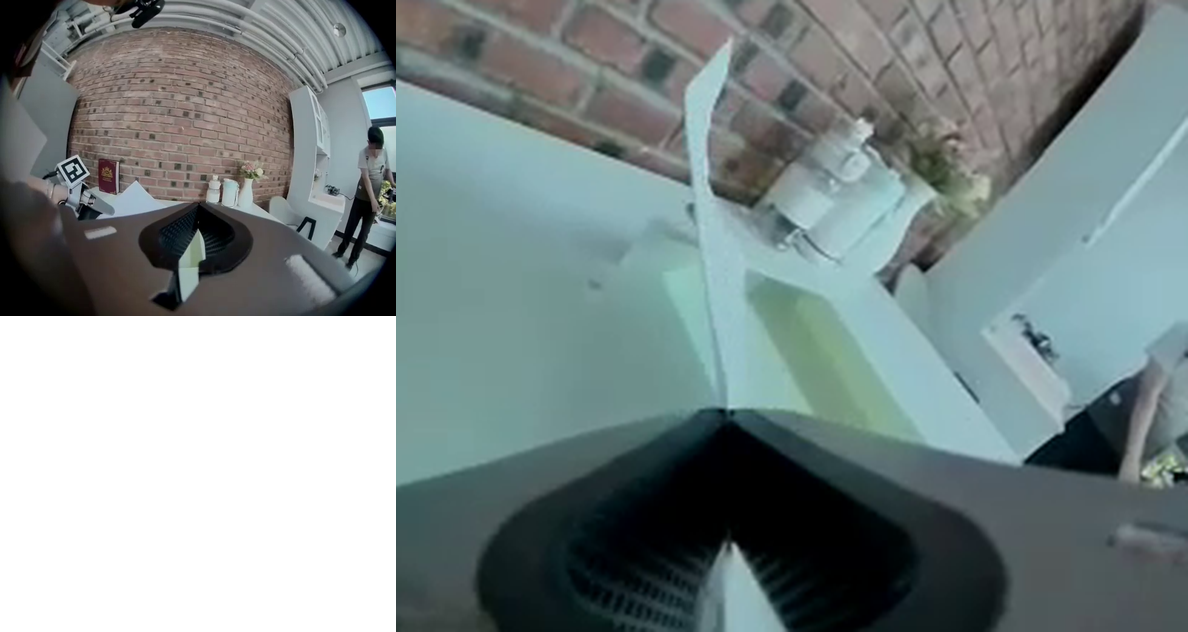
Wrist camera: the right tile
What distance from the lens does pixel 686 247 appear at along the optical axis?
0.309 meters

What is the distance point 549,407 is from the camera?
0.205 meters

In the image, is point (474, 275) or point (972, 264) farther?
point (972, 264)

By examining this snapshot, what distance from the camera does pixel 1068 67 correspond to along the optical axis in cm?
95.9

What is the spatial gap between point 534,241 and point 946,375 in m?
0.684

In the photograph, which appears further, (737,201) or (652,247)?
(737,201)

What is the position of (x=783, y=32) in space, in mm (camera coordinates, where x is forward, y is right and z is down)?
(415, -1, -315)

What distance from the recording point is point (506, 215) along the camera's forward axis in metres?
0.248

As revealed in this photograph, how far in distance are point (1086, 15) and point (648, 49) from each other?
108.5 cm

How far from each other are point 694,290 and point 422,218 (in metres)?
0.204

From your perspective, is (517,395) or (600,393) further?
(600,393)

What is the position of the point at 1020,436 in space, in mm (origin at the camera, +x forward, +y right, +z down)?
(1191, 630, 351)

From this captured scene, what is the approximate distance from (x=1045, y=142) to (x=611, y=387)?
5.122ft

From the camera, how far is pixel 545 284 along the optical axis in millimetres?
244

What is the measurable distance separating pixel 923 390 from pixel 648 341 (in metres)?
0.464

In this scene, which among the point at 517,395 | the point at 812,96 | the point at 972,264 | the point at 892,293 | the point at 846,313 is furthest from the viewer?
the point at 972,264

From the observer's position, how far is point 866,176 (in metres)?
0.575

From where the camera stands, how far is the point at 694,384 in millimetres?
303

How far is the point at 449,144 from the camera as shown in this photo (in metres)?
0.238

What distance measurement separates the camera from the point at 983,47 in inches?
26.02

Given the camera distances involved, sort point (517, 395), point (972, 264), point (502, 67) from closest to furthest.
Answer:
point (517, 395), point (502, 67), point (972, 264)

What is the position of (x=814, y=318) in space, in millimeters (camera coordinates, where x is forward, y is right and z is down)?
(423, 22, 3)

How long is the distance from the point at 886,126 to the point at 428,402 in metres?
0.725
